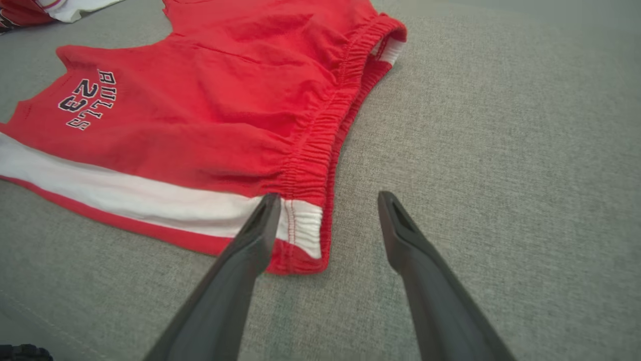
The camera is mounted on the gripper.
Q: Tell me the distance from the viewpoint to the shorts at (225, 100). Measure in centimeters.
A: 16.6 centimeters.
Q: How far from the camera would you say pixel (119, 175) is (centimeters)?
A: 15.6 centimeters.
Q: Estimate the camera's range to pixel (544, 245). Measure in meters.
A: 0.122 meters.
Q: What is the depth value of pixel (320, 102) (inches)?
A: 6.2 inches.
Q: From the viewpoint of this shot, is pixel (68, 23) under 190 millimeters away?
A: No.
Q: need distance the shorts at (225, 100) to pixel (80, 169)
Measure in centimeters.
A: 10.9 centimeters.
